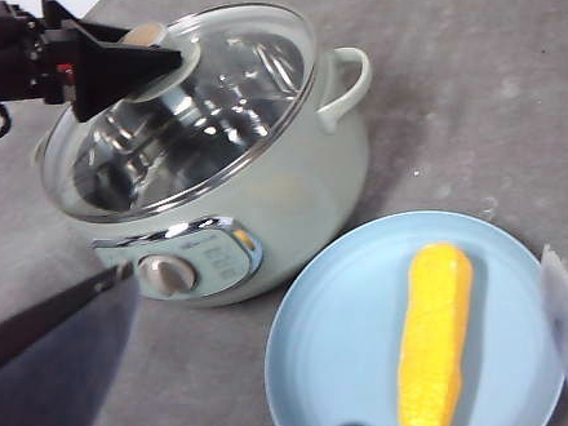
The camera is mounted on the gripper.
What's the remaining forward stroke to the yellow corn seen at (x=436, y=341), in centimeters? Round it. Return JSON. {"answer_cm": 17}
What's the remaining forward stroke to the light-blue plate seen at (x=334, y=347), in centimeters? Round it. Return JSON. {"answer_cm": 22}
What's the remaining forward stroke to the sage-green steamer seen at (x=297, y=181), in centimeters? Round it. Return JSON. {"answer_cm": 26}
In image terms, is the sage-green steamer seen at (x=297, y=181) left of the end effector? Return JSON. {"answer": true}
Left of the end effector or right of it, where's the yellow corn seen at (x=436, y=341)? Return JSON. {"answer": "right"}
